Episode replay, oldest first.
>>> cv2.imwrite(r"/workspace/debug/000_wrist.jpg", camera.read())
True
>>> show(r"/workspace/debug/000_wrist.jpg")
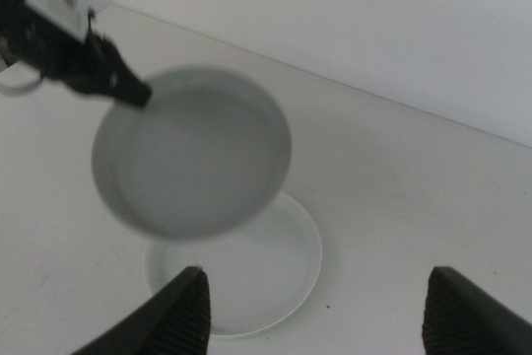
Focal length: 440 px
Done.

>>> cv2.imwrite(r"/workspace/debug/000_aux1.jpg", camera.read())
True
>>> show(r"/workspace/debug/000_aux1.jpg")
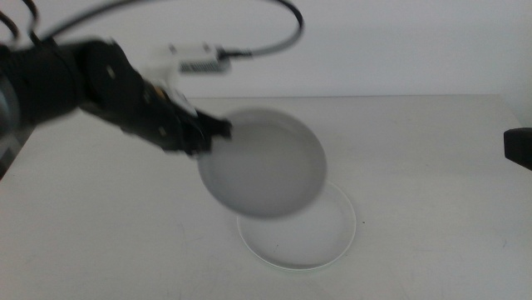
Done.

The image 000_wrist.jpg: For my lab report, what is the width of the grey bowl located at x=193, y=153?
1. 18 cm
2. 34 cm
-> 1. 18 cm
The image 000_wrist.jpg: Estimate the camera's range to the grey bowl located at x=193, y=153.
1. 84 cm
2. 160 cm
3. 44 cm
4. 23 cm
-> 3. 44 cm
